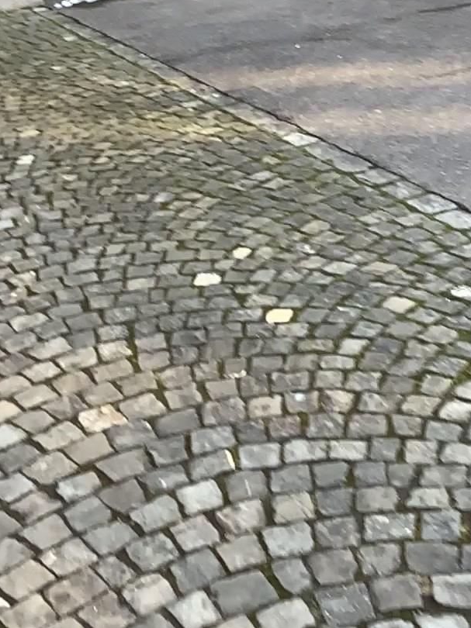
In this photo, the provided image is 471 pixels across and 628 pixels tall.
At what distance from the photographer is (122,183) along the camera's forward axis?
4.47 metres

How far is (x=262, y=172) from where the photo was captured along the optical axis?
4.42 m

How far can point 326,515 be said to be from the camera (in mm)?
2551

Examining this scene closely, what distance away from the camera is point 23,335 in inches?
136

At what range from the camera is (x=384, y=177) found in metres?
4.23

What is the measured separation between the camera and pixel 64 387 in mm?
3152

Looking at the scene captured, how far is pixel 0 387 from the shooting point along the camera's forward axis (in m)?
3.19

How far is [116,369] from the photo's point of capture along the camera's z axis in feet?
10.5

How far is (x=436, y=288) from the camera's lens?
3.42 m

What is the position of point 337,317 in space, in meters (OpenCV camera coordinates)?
(0.27, 0.01, 3.32)
